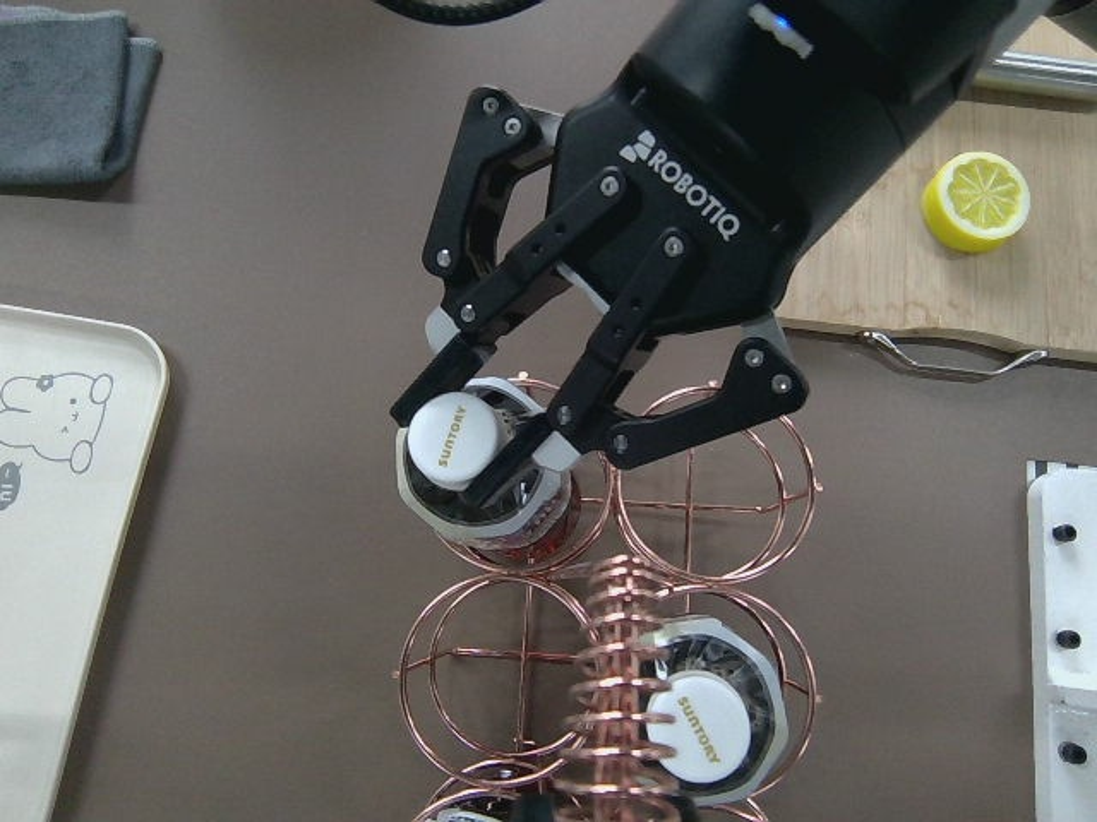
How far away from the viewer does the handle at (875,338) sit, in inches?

19.3

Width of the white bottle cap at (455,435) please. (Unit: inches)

1.2

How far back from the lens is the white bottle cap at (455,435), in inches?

10.1

